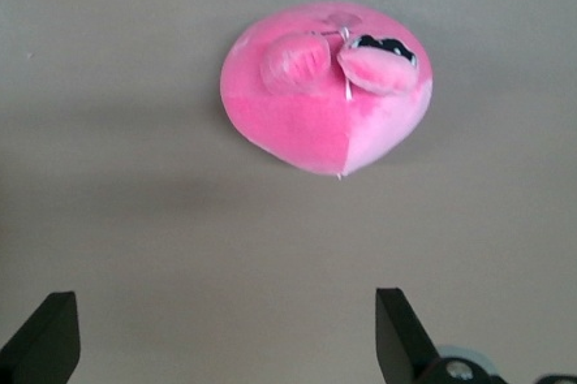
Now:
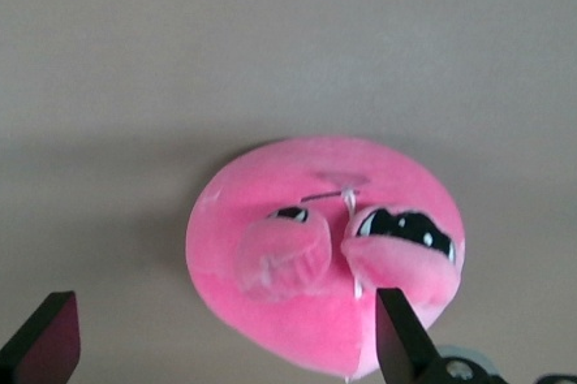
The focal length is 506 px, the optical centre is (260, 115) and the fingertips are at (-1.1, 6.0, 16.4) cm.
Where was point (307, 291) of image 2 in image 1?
[312, 91]
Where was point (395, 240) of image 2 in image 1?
[374, 49]
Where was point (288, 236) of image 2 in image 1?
[301, 40]
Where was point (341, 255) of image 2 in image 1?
[337, 63]
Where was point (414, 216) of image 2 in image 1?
[390, 40]
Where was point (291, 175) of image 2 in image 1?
[302, 21]
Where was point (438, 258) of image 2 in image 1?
[402, 60]
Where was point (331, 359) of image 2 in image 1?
[328, 151]
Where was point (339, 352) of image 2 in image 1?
[334, 143]
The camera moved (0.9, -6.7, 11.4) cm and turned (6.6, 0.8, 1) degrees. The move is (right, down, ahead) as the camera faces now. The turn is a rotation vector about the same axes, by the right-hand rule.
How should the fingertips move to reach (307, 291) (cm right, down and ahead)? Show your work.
In image 1: (312, 91)
Lens distortion: small
Without the rotation = (312, 91) rotated by (-6.6, -0.8, -1) degrees = (305, 149)
Shift in y = 149 - 291 = -142 px
Pixels from centre = 149 - 115 = 34 px
Depth = (focal length × move down - pixels from centre × move ahead) / shift = (506 × (-6.7) - 34 × 11.4) / (-142) = (-3390.2 - 387.6) / (-142) = -3777.8 / (-142) = 26.6 cm
Right of the camera = (x - centre x) × depth / focal length = (307 - 260) × 26.6 / 506 = 2.5 cm
Down from the camera = (y - centre y) × depth / focal length = (291 - 115) × 26.6 / 506 = 9.3 cm
From the fingertips = (right, down, depth) - fingertips = (2.5, 9.3, 26.6) - (-1.1, 6.0, 16.4) = (3.6, 3.3, 10.2) cm
Between the fingers? no
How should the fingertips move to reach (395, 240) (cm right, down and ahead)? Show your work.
In image 1: (374, 49)
Lens distortion: small
Without the rotation = (374, 49) rotated by (-6.6, -0.8, -1) degrees = (365, 106)
Shift in y = 106 - 240 = -134 px
Pixels from centre = 106 - 115 = -9 px
Depth = (focal length × move down - pixels from centre × move ahead) / shift = (506 × (-6.7) - (-9) × 11.4) / (-134) = (-3390.2 - (-102.6)) / (-134) = -3287.6 / (-134) = 24.5 cm
Right of the camera = (x - centre x) × depth / focal length = (395 - 260) × 24.5 / 506 = 6.5 cm
Down from the camera = (y - centre y) × depth / focal length = (240 - 115) × 24.5 / 506 = 6.1 cm
From the fingertips = (right, down, depth) - fingertips = (6.5, 6.1, 24.5) - (-1.1, 6.0, 16.4) = (7.6, 0.1, 8.1) cm
Between the fingers? no
